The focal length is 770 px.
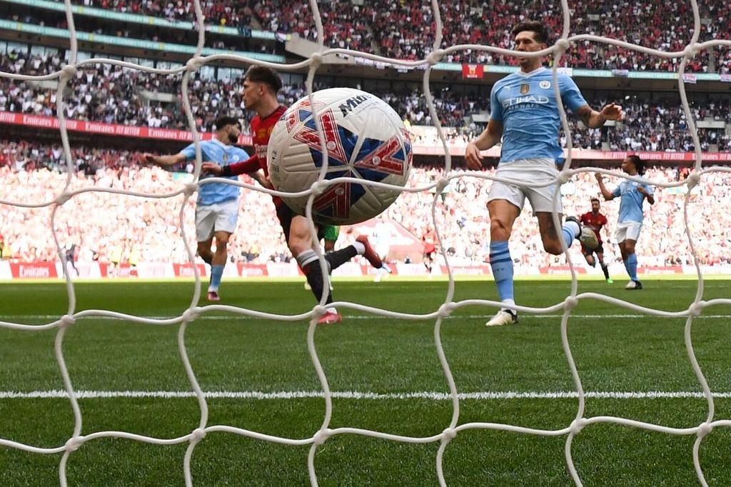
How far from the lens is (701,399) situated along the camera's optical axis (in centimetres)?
237

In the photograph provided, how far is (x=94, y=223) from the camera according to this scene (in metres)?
19.2

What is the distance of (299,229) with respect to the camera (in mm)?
4543

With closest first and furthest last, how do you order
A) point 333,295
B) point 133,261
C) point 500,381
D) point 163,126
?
point 500,381 < point 333,295 < point 133,261 < point 163,126

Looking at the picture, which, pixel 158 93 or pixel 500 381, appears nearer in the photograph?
pixel 500 381

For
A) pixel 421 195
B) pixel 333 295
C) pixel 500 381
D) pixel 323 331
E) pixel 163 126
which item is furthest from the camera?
pixel 163 126

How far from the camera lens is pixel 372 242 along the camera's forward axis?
67.9 ft

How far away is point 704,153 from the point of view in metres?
27.5

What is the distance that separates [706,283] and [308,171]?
38.4 ft

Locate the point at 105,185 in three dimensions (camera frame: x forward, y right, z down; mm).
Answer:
(20984, -7128, -1594)

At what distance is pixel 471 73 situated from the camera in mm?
27766

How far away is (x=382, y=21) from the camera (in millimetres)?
28797

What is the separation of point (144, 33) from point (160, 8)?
1.13 meters

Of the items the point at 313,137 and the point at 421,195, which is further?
the point at 421,195

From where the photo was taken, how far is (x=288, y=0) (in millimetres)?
29594

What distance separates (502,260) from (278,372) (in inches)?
76.5

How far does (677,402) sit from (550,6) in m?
28.2

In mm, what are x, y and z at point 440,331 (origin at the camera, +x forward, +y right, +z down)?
(4434, 436, 510)

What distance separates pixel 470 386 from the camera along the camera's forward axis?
2627mm

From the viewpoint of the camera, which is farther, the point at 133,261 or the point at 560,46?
the point at 133,261

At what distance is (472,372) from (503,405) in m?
0.63

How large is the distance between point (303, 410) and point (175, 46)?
26.7 meters

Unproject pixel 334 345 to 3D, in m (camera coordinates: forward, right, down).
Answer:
(3.80, -0.15, 0.50)
